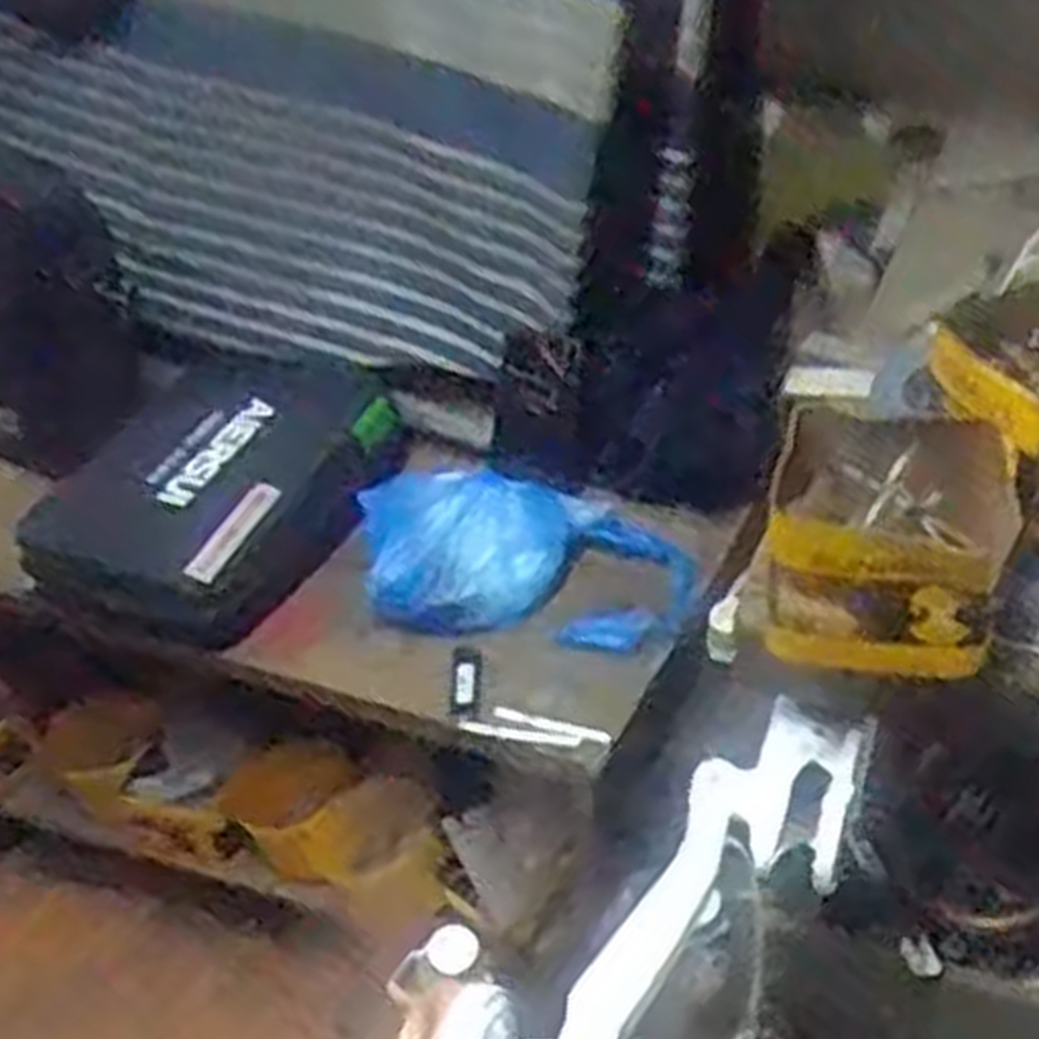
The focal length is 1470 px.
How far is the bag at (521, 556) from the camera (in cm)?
121.6
